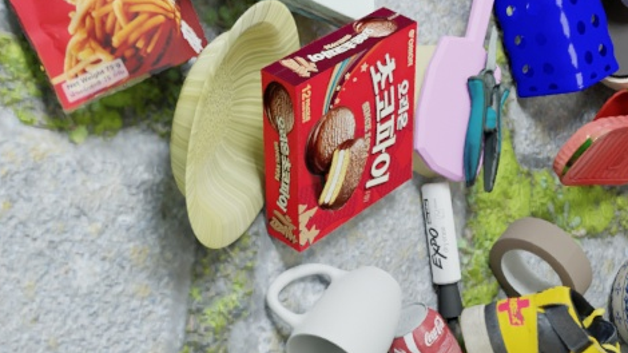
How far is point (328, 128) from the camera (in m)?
0.95
